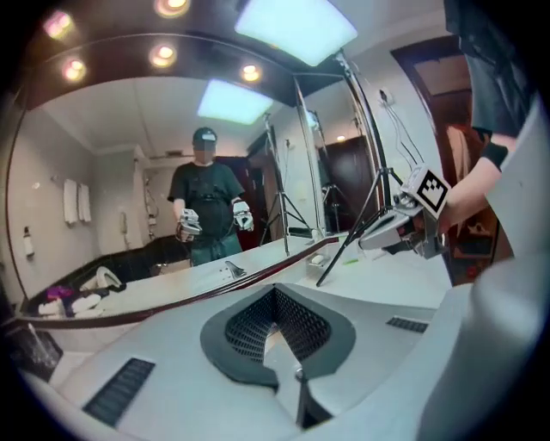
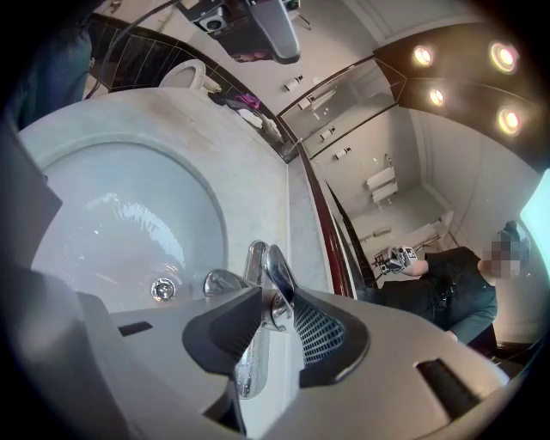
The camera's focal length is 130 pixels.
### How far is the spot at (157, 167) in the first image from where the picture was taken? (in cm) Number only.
155.0

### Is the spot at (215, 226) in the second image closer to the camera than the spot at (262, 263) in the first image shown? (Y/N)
Y

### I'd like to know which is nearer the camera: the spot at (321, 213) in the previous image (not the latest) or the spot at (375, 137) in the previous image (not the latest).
spot at (375, 137) in the previous image (not the latest)

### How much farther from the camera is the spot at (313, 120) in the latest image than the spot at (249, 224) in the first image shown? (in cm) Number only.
20.8

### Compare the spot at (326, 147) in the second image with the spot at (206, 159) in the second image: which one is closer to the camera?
spot at (206, 159) in the second image

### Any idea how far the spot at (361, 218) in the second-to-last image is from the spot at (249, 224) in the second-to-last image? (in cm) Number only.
60.3

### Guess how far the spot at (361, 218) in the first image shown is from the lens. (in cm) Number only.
41.1

